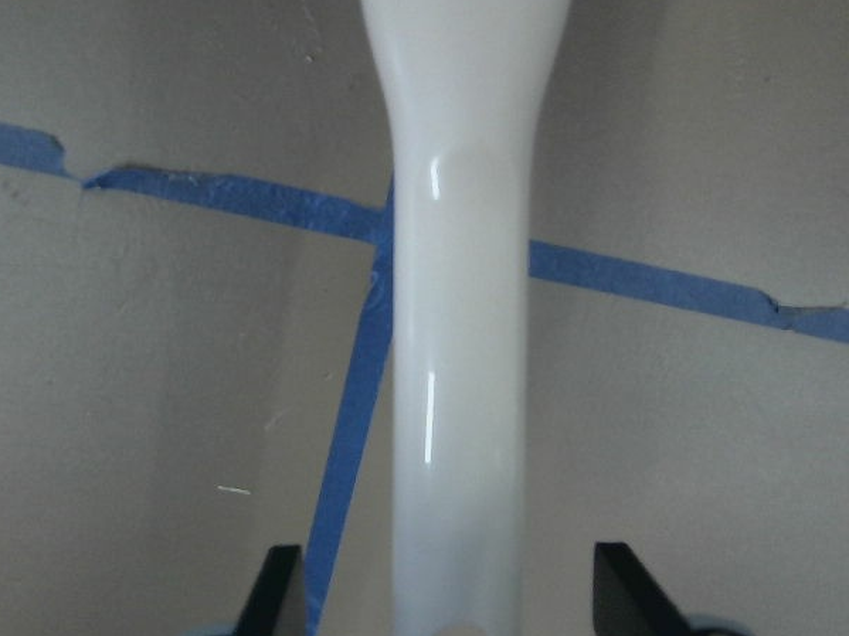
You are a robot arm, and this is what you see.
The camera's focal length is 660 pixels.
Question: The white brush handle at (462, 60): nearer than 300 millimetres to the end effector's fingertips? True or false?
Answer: true

